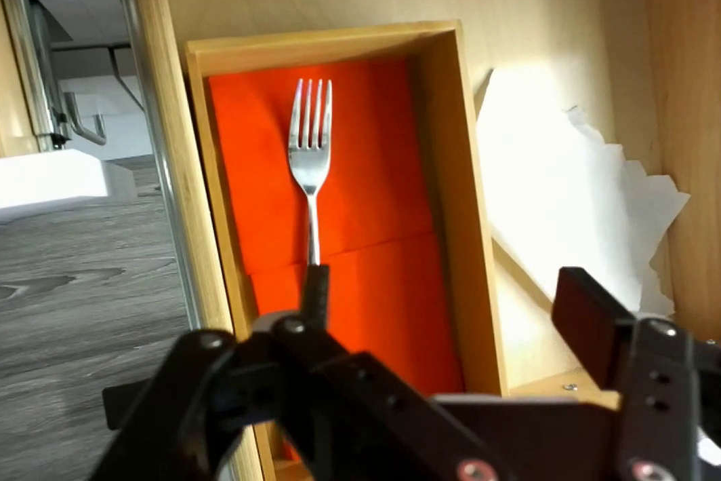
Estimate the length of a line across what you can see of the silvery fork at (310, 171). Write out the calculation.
True size ≈ 2.3 cm
Opposite edges: (290, 171), (327, 172)
Size in pixels = sqrt((327 - 290)^2 + (172 - 171)^2) = 37 px
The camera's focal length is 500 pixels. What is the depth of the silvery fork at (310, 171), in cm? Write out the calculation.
Distance = focal length * true size / size in pixels = 500 * 2.3 / 37 = 31.1 cm
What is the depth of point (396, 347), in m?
0.343
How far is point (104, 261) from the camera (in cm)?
96.8
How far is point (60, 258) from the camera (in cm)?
94.5
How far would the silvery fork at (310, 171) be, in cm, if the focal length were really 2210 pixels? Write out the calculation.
Distance = focal length * true size / size in pixels = 2210 * 2.3 / 37 = 137.4 cm
